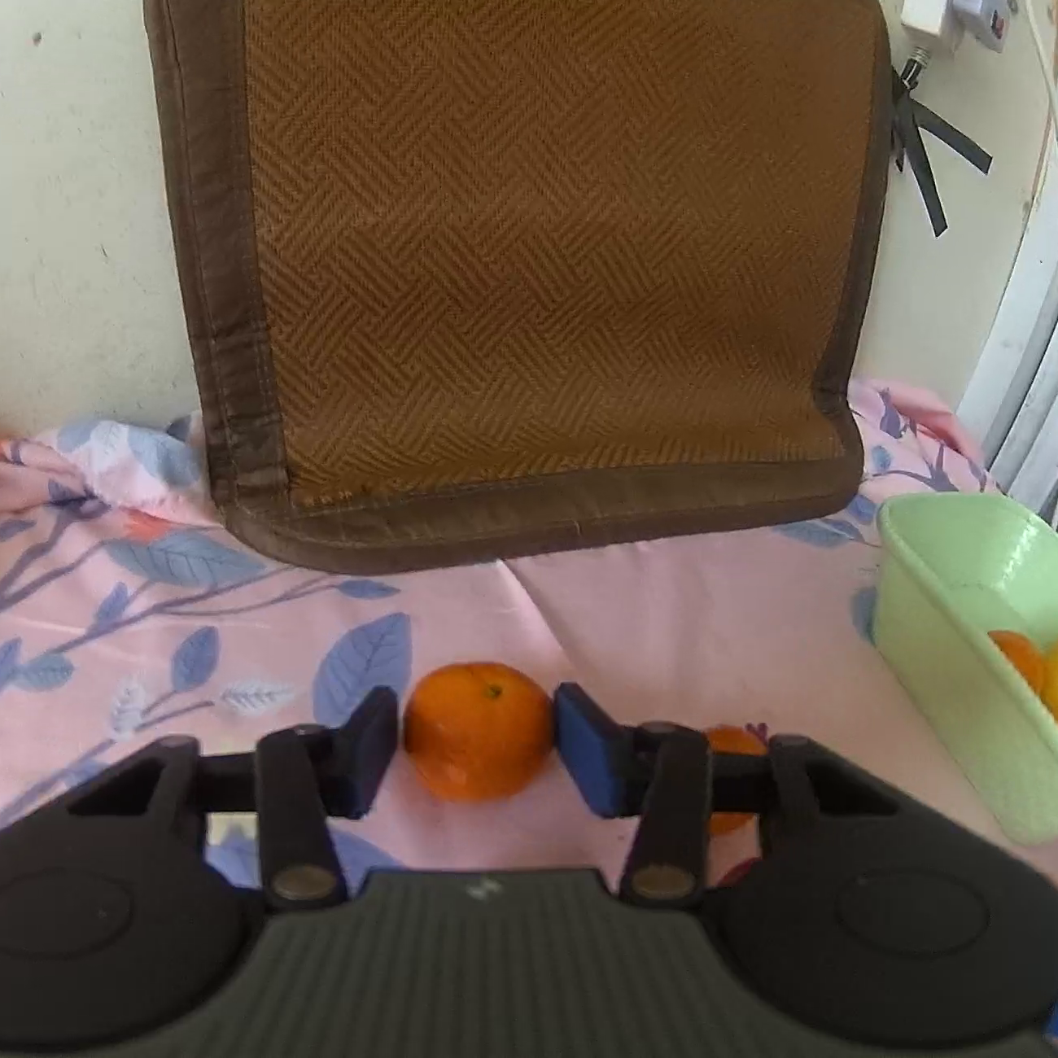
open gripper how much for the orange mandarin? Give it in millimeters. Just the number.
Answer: 36
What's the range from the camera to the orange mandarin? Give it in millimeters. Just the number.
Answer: 137
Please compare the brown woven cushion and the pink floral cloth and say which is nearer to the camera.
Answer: pink floral cloth
